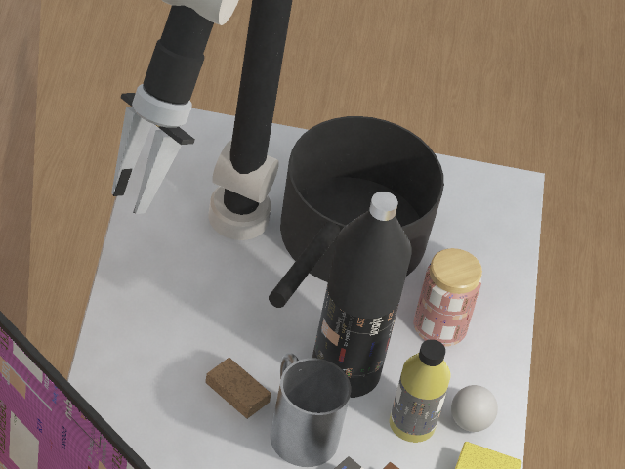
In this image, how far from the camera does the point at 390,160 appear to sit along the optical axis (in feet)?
9.01

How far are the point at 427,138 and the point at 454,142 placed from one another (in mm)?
52

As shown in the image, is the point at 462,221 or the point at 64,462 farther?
the point at 462,221

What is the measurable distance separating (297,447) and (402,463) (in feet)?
0.45

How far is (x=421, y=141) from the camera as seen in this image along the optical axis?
8.816 ft

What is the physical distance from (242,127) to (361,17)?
62.38 inches

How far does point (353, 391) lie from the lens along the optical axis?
2.53 metres

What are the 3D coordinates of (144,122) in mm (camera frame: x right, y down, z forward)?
(-176, -117, 2173)

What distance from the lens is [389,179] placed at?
276.7cm

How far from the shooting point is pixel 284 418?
2419 millimetres

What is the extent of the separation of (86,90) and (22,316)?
797 mm

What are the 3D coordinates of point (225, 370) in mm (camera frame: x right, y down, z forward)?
(-106, 165, 2519)

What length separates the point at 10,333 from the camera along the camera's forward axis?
1.97 metres

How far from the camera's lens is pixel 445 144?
3900mm

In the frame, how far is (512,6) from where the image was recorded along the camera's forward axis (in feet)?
13.72

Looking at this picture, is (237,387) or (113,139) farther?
(113,139)

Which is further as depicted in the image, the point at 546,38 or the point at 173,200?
the point at 546,38
